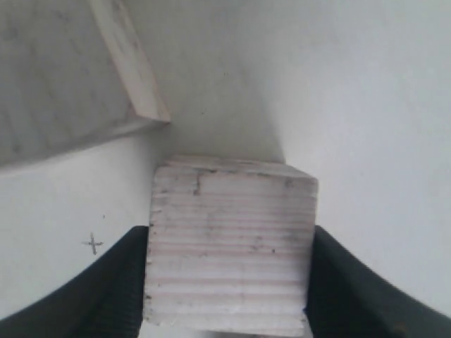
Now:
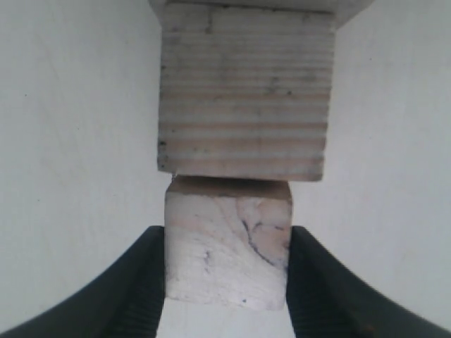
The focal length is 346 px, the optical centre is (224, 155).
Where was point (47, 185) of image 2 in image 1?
out of view
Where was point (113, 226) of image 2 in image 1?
hidden
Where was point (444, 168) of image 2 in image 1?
[349, 139]
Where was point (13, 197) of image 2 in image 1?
out of view
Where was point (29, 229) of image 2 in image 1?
out of view
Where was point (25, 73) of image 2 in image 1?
out of view
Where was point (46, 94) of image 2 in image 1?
out of view
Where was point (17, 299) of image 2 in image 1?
out of view
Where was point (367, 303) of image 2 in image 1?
on the gripper
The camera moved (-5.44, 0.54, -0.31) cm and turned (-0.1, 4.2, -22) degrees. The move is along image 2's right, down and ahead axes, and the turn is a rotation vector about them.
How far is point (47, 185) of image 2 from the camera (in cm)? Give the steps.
Same point in image 1: out of view, so can't triangulate
Estimated depth ≈ 15.0 cm
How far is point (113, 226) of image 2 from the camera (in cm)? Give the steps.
Same point in image 1: hidden, so can't triangulate
Estimated depth ≈ 15.2 cm
